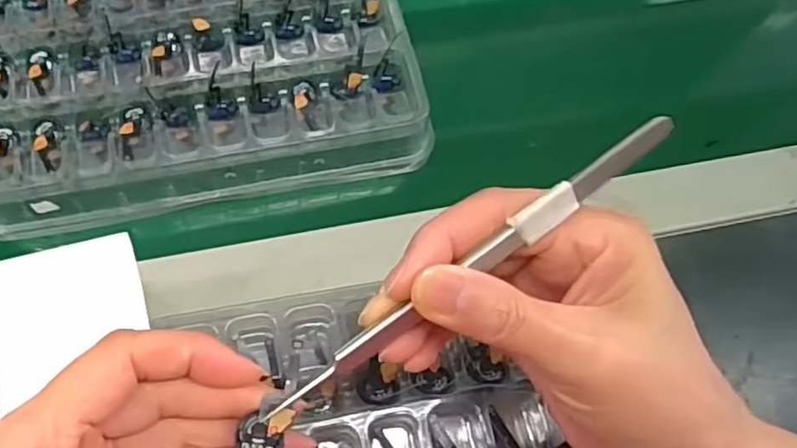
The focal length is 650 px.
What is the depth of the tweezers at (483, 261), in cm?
20.3
